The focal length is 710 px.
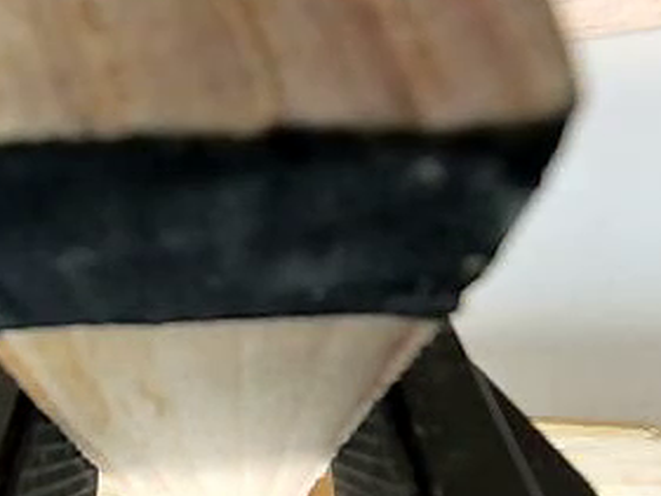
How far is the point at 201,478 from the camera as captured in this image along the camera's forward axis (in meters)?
0.075

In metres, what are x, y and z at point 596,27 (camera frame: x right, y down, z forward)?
(0.072, -0.062, 0.217)

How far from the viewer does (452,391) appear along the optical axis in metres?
0.072

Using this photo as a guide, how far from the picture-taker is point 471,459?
0.067m

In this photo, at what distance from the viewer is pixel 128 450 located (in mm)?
65

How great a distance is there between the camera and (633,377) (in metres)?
0.174

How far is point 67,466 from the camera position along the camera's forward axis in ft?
0.226

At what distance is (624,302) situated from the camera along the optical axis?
0.183 meters

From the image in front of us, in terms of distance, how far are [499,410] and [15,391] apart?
46 mm

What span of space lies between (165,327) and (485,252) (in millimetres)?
22

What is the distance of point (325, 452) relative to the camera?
7.1cm

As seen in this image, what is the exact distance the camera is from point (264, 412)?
6.1 centimetres

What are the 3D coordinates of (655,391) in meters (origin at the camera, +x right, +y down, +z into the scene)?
(0.068, 0.031, 0.171)

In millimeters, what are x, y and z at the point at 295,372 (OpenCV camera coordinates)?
(-3, 10, 56)
